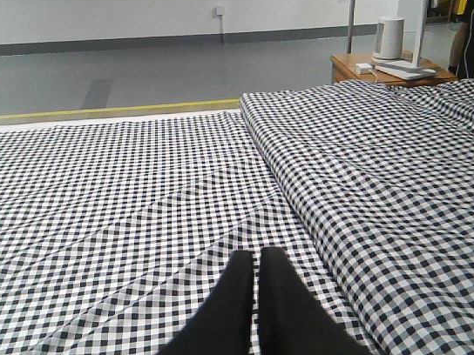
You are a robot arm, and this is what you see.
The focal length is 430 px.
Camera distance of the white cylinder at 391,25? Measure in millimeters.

1916mm.

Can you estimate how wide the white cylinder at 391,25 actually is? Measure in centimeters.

11.1cm.

